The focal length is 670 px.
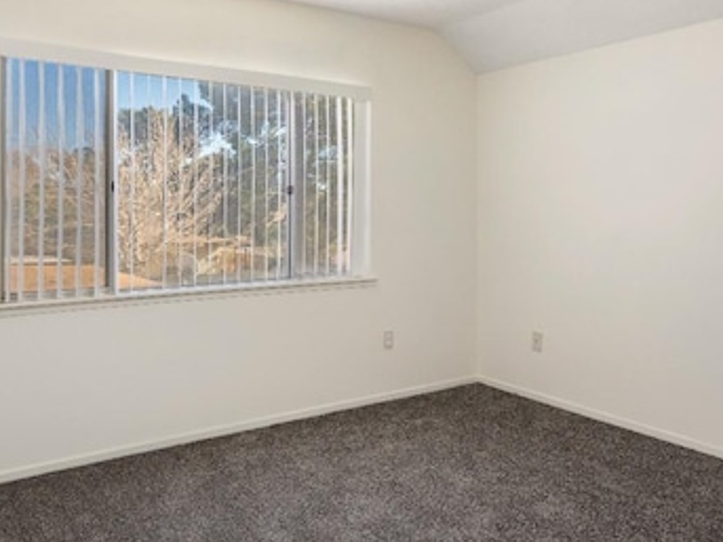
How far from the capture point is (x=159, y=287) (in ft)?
11.7

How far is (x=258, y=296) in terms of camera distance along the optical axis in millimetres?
3837

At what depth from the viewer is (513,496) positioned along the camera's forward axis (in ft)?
9.57

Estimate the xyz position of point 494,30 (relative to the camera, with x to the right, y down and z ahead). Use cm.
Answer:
(84, -152, 407)

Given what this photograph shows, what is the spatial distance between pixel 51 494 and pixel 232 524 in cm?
88

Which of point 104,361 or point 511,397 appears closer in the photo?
point 104,361

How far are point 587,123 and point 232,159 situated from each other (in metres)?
2.09

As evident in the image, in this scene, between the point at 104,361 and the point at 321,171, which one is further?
the point at 321,171

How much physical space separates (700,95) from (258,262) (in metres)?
2.56

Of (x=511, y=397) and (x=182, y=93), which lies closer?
(x=182, y=93)

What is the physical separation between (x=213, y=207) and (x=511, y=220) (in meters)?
1.96

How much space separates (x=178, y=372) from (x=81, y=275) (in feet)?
2.30

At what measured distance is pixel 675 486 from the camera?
2.98 m

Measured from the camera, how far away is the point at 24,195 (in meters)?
3.14

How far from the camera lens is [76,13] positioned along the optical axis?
3168 mm

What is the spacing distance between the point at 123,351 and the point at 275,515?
47.8 inches

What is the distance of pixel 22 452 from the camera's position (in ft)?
10.5

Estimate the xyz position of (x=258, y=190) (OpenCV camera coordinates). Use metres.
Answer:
(-0.58, -0.47, 3.82)

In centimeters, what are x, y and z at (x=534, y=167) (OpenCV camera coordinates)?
(113, -67, 423)

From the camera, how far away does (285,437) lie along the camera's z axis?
370cm

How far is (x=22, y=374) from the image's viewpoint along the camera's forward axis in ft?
10.5
